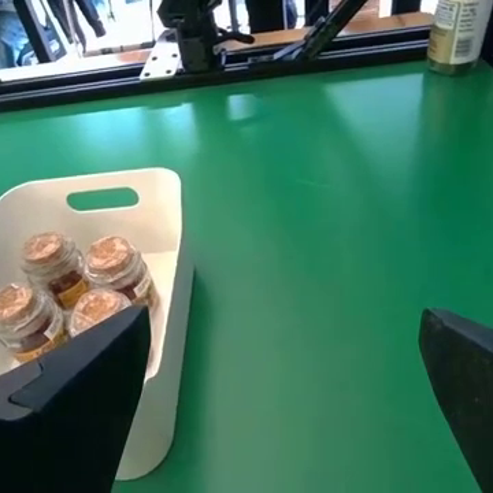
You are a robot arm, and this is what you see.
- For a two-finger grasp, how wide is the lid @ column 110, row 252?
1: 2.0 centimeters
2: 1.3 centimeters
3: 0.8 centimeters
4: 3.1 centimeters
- 4
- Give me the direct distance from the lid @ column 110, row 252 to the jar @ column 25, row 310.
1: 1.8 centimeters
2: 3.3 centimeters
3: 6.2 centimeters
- 3
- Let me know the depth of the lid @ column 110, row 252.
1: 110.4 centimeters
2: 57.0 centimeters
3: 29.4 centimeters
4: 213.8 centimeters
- 3
